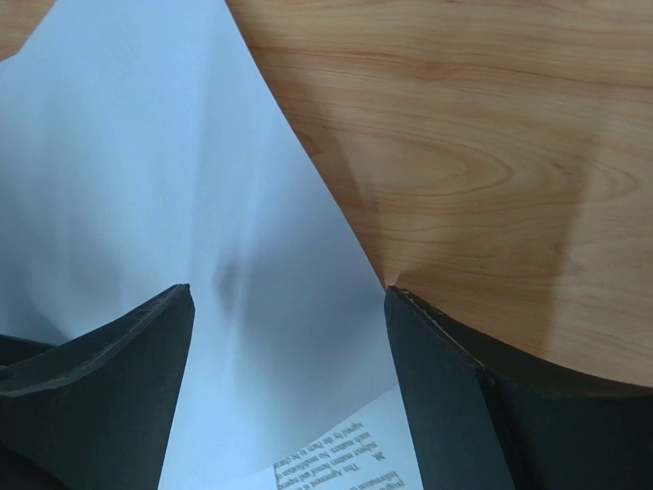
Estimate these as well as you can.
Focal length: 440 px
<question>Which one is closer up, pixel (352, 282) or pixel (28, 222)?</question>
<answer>Pixel (352, 282) is in front.</answer>
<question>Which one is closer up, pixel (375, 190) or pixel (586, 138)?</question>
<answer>Pixel (586, 138) is in front.</answer>
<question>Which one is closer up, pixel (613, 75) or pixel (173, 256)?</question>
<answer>Pixel (613, 75) is in front.</answer>
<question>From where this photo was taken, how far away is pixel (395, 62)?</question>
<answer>It's about 13.9 cm away.</answer>
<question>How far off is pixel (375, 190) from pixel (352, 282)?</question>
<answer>Roughly 3.3 cm.</answer>
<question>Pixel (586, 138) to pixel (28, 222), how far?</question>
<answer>Just about 23.9 cm.</answer>
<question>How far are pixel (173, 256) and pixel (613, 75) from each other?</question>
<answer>Just about 16.2 cm.</answer>
